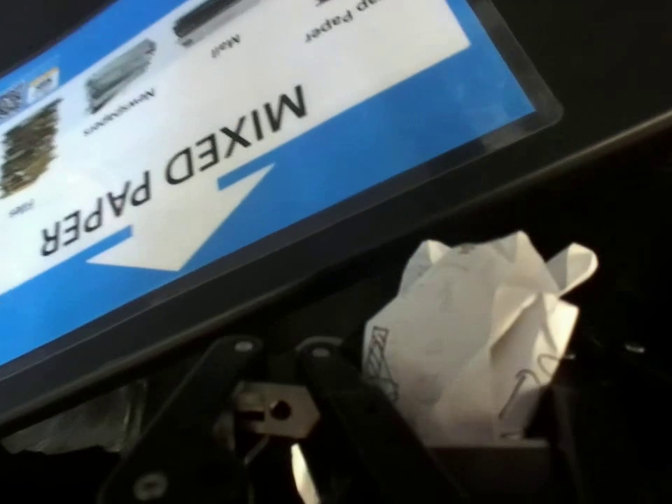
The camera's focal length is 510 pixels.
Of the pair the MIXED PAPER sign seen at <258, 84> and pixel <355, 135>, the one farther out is the MIXED PAPER sign seen at <258, 84>.
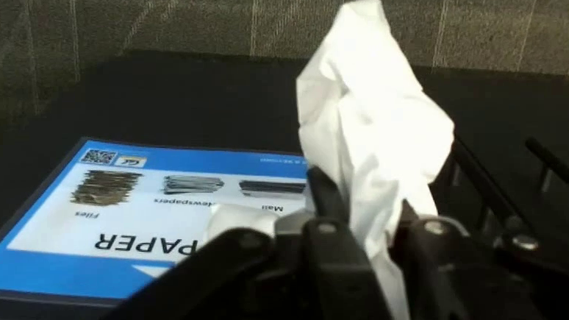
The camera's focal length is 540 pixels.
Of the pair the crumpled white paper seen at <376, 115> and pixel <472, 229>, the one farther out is pixel <472, 229>.
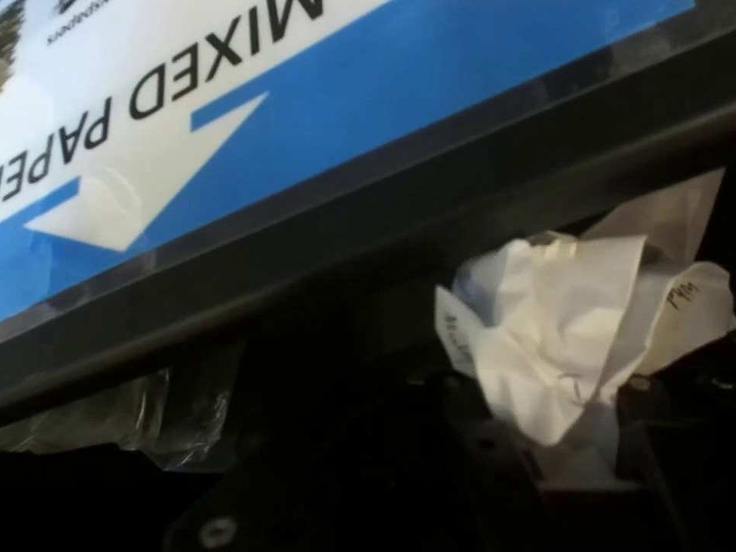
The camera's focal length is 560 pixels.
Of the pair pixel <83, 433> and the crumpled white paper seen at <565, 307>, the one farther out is pixel <83, 433>.
